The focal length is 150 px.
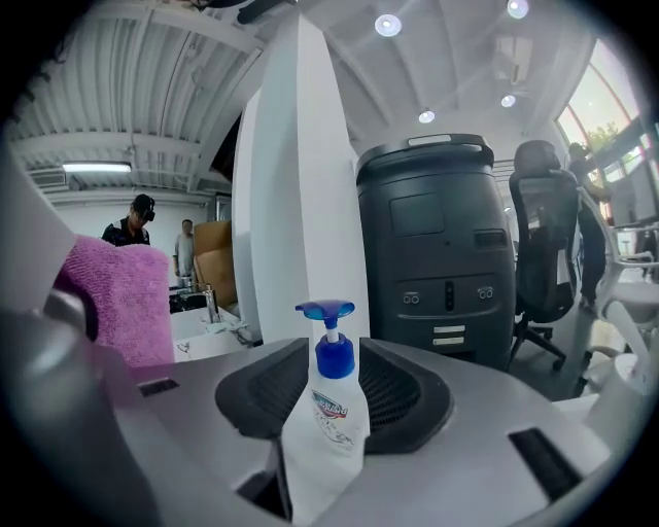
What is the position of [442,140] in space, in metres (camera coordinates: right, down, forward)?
(0.317, -0.348, 0.317)

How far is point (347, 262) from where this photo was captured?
372mm

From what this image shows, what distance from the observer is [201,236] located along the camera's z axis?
94.0cm

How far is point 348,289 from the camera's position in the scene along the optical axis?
0.369 meters

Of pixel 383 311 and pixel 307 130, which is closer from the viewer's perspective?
pixel 307 130

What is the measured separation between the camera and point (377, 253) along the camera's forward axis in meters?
0.483

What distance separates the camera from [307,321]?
0.906 feet

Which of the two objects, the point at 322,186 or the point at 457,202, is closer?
the point at 322,186

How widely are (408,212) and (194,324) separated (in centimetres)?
93.1

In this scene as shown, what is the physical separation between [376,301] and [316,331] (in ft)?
0.924

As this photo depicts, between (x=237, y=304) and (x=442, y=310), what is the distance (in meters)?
1.387

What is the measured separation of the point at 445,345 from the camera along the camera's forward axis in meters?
0.385

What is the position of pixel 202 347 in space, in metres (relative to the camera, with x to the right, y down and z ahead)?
(-0.362, 0.240, 0.334)

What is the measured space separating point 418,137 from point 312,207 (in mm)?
392

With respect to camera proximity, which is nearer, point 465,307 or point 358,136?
point 465,307

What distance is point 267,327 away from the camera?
14.64 inches

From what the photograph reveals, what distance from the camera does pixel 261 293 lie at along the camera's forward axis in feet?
1.230

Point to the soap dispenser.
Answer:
[326,407]
